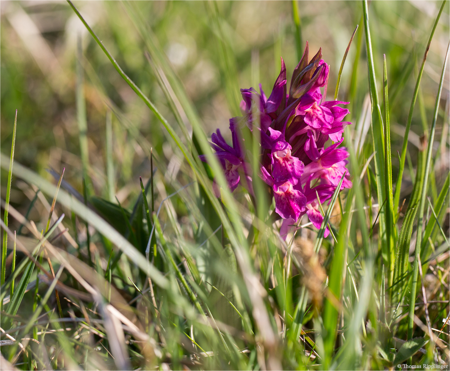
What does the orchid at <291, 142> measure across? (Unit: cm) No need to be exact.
4 cm.

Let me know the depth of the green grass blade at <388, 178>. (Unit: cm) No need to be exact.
14 cm.

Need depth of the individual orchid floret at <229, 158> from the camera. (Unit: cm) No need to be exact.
15 cm.

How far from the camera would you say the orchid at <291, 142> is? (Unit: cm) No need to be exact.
15 cm.

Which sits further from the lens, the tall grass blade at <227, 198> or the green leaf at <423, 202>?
The green leaf.

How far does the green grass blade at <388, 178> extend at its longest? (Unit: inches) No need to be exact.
3 in.

